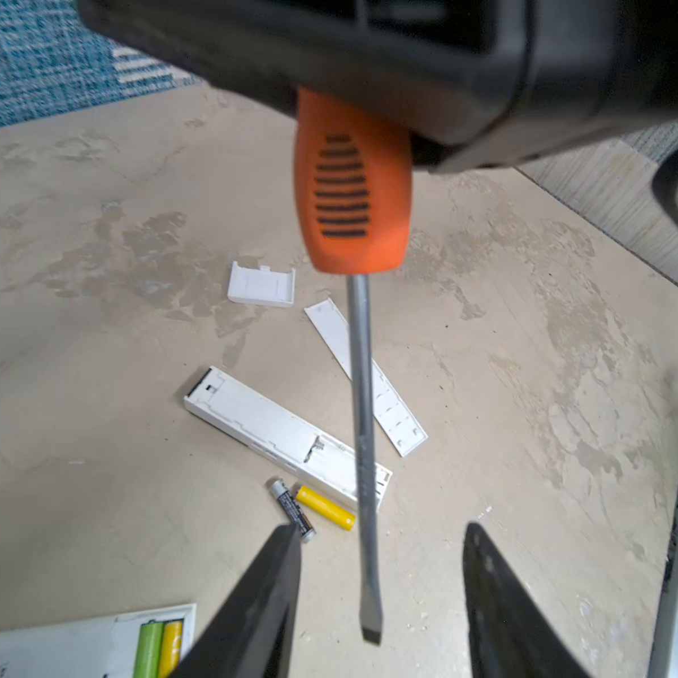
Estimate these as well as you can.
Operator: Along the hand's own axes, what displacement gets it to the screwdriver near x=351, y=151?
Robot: Left: 0.3 centimetres, up: 8.4 centimetres, forward: 1.0 centimetres
